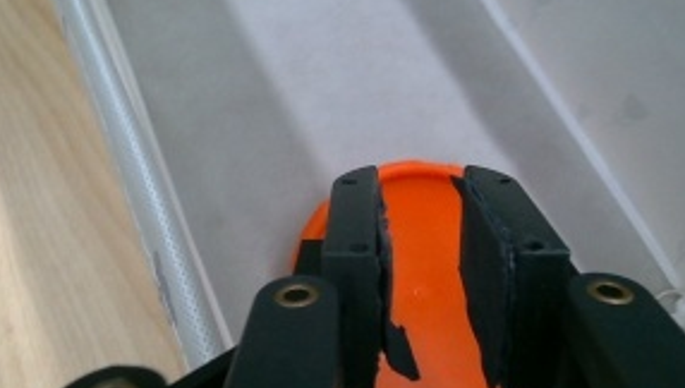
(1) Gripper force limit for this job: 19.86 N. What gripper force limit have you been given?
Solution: My gripper force limit for this job is 19.86 N.
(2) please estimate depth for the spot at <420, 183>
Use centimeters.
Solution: 33.4 cm
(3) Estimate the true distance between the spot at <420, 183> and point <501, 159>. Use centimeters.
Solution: 6.3 cm
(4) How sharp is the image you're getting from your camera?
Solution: It's rather soft and grainy, with little fine detail.
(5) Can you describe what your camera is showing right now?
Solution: My dark gripper fingers are over a rounded orange object on a grey-white surface, with a silvery edge and a wood-look surface to the left.
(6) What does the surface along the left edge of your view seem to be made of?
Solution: Light-coloured wood or wood laminate
